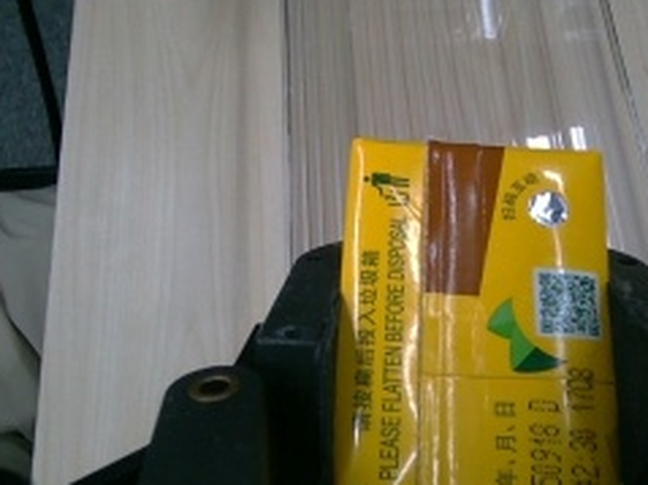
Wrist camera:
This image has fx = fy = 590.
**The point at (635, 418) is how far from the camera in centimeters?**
The distance from the camera to the point at (635, 418) is 6.2 cm.

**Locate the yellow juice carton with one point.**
(470, 367)

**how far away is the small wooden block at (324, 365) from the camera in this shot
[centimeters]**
I don't see any small wooden block in this image.

